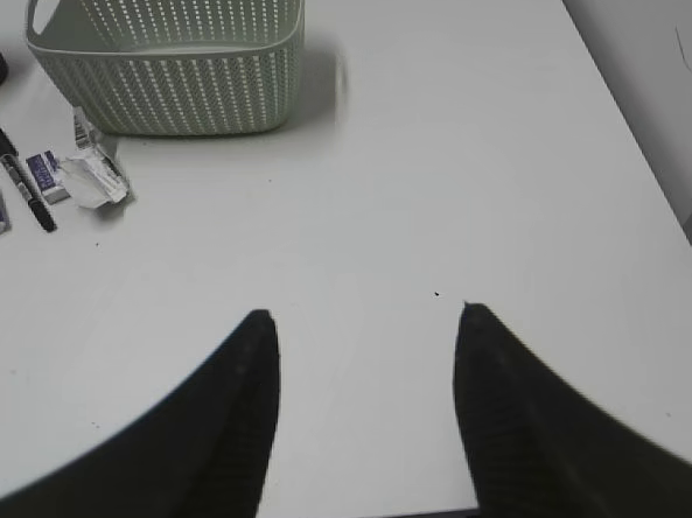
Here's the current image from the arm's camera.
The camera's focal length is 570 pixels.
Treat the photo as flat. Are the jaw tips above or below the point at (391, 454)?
above
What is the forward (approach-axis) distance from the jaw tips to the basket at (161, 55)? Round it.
32 cm
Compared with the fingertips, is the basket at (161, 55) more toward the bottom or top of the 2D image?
top
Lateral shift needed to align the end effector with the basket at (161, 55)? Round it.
left 14 cm
